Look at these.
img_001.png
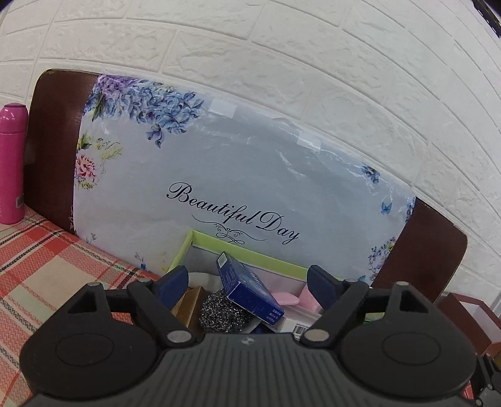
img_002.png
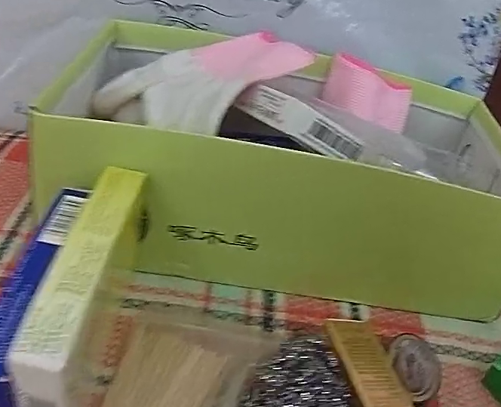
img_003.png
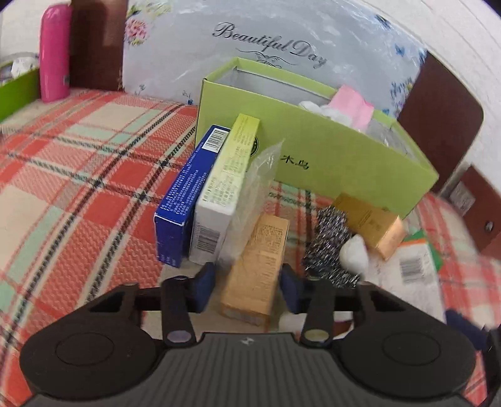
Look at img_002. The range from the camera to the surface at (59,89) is 28 centimeters.
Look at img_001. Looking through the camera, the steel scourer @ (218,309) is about 19 centimeters away.
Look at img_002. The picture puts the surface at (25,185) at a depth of 35 centimeters.
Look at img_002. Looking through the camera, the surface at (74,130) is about 26 centimeters away.
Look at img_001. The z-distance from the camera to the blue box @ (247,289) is 19 centimeters.
